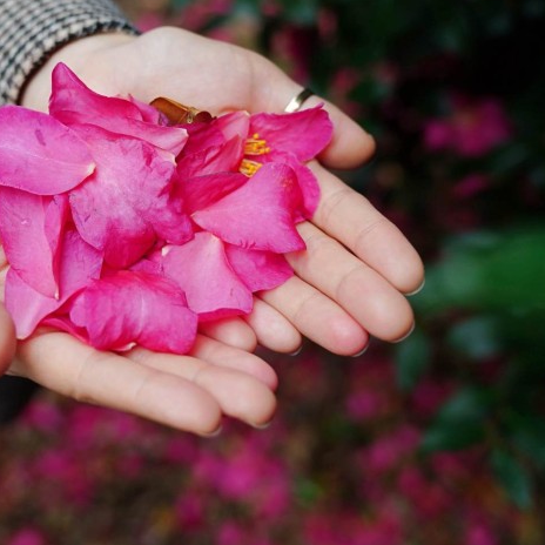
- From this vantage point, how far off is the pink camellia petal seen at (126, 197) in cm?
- The depth of the pink camellia petal seen at (126, 197) is 39.2 centimetres.
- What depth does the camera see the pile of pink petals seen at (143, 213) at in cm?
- The camera sees the pile of pink petals seen at (143, 213) at a depth of 39.4 centimetres.
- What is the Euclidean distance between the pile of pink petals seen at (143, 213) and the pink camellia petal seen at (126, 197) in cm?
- The segment joining the pile of pink petals seen at (143, 213) and the pink camellia petal seen at (126, 197) has a length of 0.8 centimetres.
